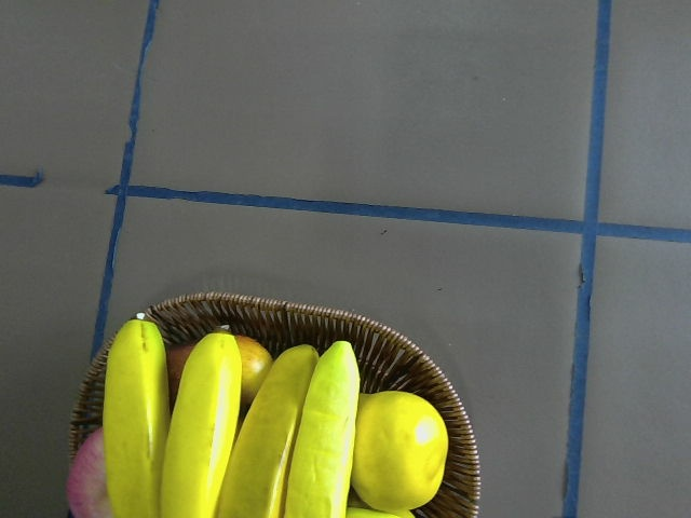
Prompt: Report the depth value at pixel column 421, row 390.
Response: 36.8 centimeters

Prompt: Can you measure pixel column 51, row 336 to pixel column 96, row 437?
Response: 14.5 centimeters

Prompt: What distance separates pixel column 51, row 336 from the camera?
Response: 45.4 centimeters

